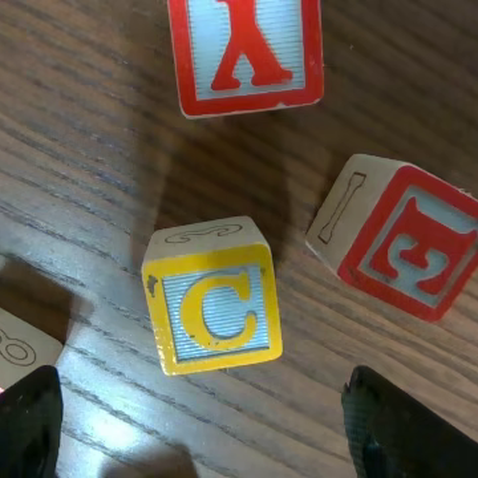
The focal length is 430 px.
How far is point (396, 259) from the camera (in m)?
0.099
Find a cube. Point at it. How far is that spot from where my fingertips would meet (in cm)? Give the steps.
Where the fingertips would meet: pixel (195, 391), depth ≈ 9.5 cm
Cube: pixel (404, 234), depth ≈ 9.7 cm
Ahead = object depth − fingertip depth = 9.7 − 9.5 = 0.2 cm
Right of the fingertips ≈ 4.7 cm
Down from the fingertips ≈ -3.5 cm
Straight-line distance = √(ahead² + right² + down²) = √(0.2² + 4.7² + (-3.5)²) = 5.9 cm
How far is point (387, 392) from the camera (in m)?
0.078
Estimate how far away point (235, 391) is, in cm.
14.1
